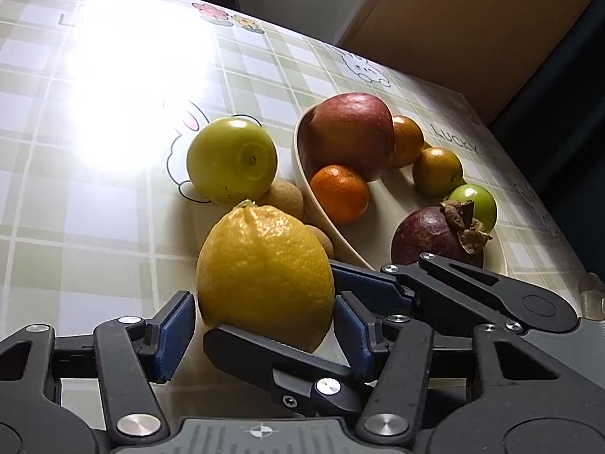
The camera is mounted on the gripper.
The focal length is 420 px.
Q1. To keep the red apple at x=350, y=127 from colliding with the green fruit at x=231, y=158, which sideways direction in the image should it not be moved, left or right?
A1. left

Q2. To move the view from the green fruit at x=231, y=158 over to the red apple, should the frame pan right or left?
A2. right

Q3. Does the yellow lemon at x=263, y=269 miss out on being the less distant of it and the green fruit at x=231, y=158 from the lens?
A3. no

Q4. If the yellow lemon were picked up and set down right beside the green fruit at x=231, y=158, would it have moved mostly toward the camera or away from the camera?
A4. away from the camera

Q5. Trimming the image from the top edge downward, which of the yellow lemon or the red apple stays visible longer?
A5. the yellow lemon

